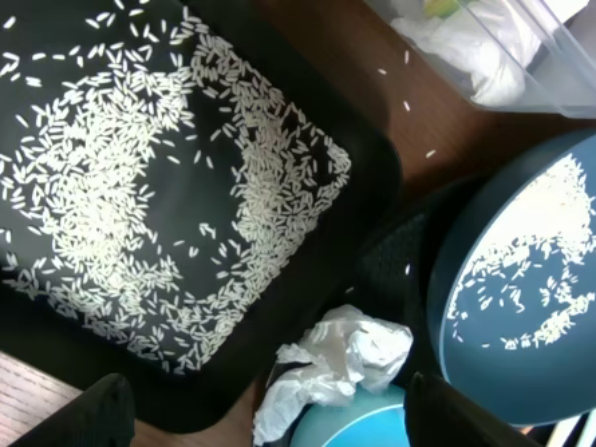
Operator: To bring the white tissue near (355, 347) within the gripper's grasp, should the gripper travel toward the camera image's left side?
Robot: no
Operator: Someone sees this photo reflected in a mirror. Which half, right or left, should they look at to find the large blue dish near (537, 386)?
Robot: left
